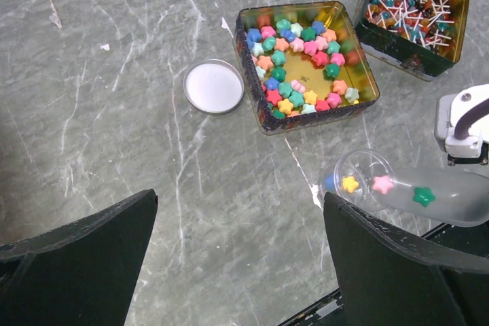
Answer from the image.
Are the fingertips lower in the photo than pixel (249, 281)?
No

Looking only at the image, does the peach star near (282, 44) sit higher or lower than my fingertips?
Higher

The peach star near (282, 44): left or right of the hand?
Right

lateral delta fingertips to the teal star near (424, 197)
20.5 cm to the right

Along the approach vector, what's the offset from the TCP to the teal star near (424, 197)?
10.4 cm

